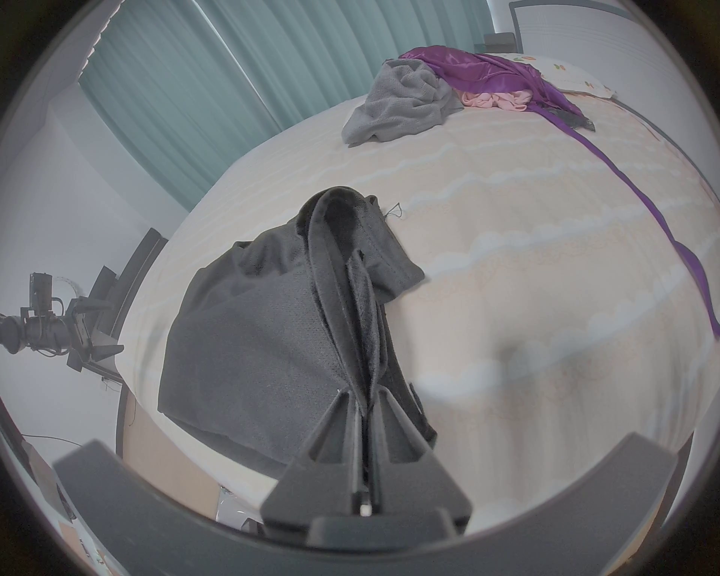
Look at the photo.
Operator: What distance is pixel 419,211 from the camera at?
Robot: 159 millimetres.
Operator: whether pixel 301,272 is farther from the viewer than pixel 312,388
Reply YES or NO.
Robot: YES.
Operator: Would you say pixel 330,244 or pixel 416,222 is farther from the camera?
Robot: Pixel 416,222.
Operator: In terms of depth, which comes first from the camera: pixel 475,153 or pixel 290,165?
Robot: Pixel 475,153.
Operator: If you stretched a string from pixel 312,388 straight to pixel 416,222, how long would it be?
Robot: 143 millimetres.
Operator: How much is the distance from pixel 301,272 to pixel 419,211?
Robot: 111 millimetres.
